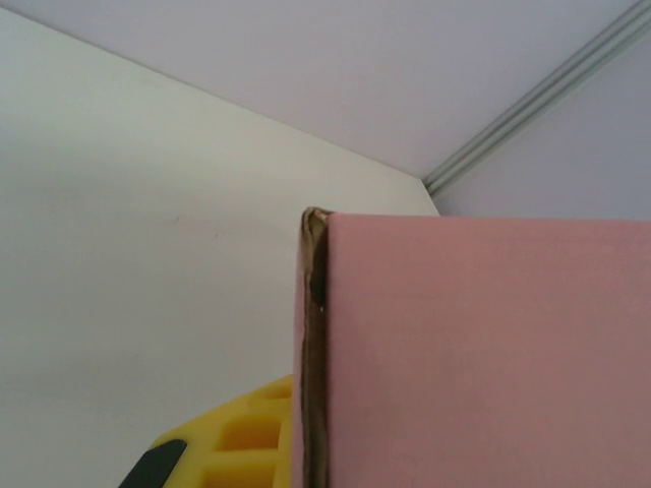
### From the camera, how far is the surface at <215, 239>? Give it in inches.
15.4 in

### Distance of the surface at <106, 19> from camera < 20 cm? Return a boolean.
False

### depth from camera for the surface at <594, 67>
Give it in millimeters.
665 mm

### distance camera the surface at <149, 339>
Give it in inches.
11.6 in

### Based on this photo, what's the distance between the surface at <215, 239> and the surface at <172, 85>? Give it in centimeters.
23.3 cm

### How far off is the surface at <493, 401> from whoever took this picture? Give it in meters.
0.047 m

